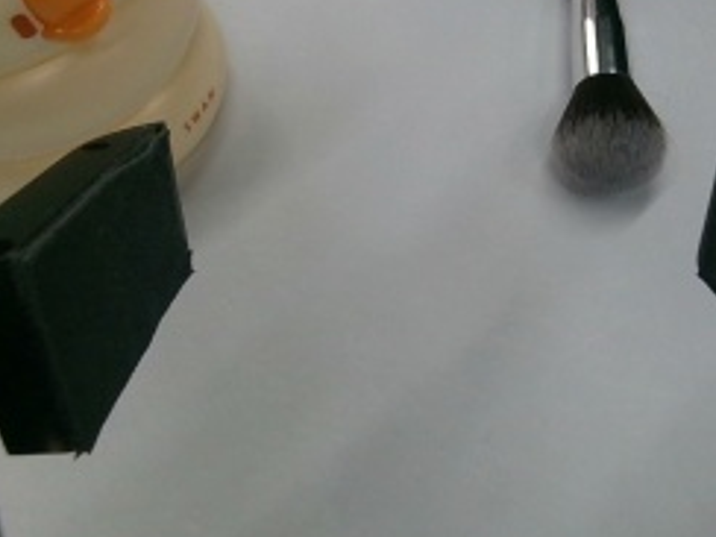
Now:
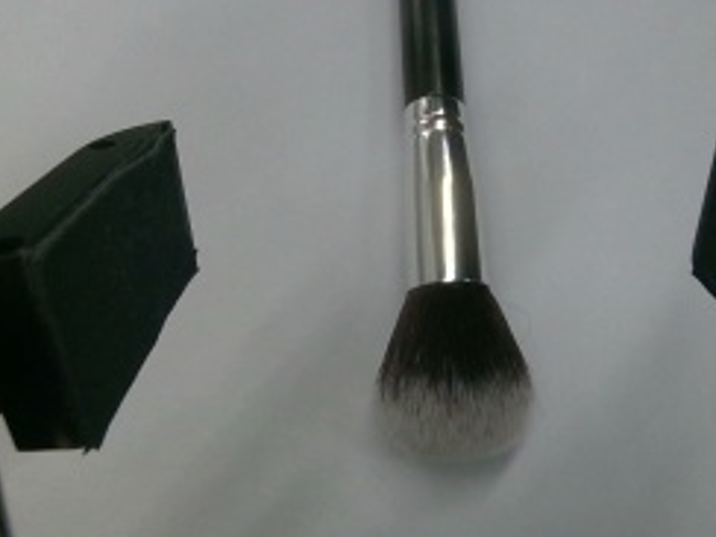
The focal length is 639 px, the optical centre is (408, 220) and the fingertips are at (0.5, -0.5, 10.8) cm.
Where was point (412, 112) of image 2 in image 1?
out of view
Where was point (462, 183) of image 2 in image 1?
[615, 21]
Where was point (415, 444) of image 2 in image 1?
[585, 161]
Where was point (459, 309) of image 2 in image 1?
[617, 85]
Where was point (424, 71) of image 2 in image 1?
out of view
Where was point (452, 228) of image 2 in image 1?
[608, 44]
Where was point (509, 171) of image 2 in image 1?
[644, 34]
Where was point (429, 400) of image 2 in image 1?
[599, 126]
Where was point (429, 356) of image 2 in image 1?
[598, 104]
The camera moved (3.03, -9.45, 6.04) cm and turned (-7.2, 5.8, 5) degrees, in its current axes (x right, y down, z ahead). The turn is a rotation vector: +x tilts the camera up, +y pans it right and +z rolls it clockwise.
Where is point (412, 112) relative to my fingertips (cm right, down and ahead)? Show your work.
Match in image 1: out of view, so can't triangulate
Depth ≈ 17.2 cm
Right of the camera = (x - centre x) × depth / focal length = (412 - 408) × 17.2 / 639 = 0.1 cm
Down from the camera = (y - centre y) × depth / focal length = (112 - 220) × 17.2 / 639 = -2.9 cm
Offset = (right, down, depth) - fingertips = (0.1, -2.9, 17.2) - (0.5, -0.5, 10.8) = (-0.4, -2.4, 6.4) cm
Between the fingers? no
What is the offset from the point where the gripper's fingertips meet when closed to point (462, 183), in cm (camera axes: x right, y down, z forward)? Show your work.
Match in image 1: (615, 21)
Lens distortion: small
Corrected for the turn = (615, 21) rotated by (7.2, -5.8, -5) degrees = (532, -80)
Shift in y = -80 - 183 = -263 px
Pixels from centre = -80 - 220 = -300 px
Depth = (focal length × move down - pixels from centre × move ahead) / shift = (639 × (-9.45) - (-300) × 6.04) / (-263) = (-6038.55 - (-1812)) / (-263) = -4226.55 / (-263) = 16.1 cm
Right of the camera = (x - centre x) × depth / focal length = (462 - 408) × 16.1 / 639 = 1.4 cm
Down from the camera = (y - centre y) × depth / focal length = (183 - 220) × 16.1 / 639 = -0.9 cm
Offset = (right, down, depth) - fingertips = (1.4, -0.9, 16.1) - (0.5, -0.5, 10.8) = (0.9, -0.4, 5.3) cm
Between the fingers? no
